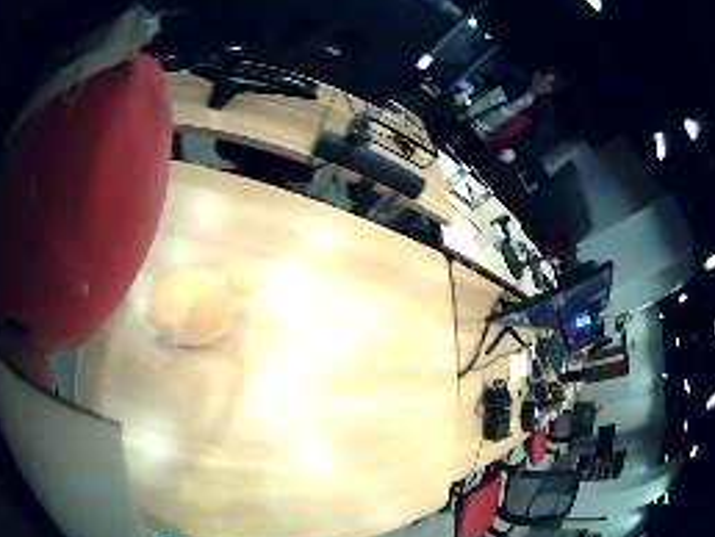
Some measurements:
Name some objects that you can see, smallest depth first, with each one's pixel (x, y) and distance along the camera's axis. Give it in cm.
1. orange round object: [189, 305]; 21.0 cm
2. black electronic device: [497, 402]; 54.3 cm
3. black electronic device: [511, 258]; 101.1 cm
4. red object: [494, 139]; 126.8 cm

